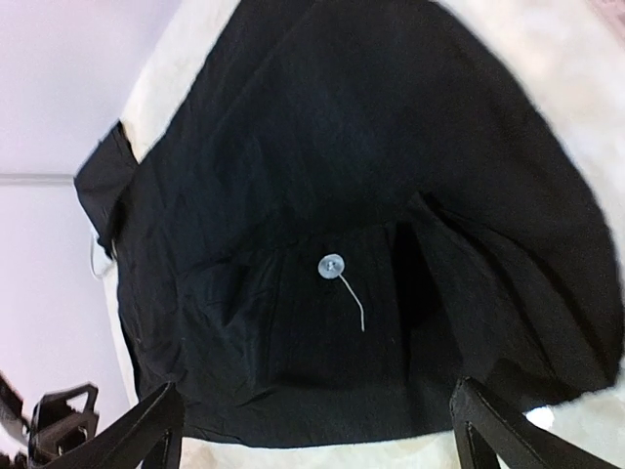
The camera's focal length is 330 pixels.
Comparing the surface at column 133, row 42 and the surface at column 82, row 127, the more distant object is the surface at column 82, row 127.
Out of the surface at column 544, row 344 and the surface at column 152, row 280, closest to the camera is the surface at column 544, row 344.
In this image, the depth of the surface at column 288, row 145 is roughly 20.9 cm.
The surface at column 160, row 230 lies at roughly 37.0 cm from the camera.
